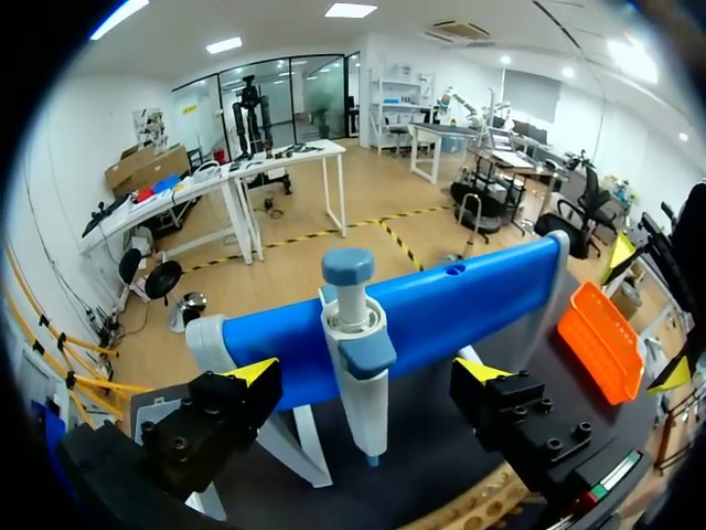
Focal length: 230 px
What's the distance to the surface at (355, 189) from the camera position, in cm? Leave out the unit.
267.6
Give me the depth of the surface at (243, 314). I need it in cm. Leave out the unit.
136.6
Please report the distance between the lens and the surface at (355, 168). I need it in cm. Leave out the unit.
325.2
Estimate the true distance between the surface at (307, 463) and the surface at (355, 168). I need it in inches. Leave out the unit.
140.5
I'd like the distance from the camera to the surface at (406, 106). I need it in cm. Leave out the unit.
336.7
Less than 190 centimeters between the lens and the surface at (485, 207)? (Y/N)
Y
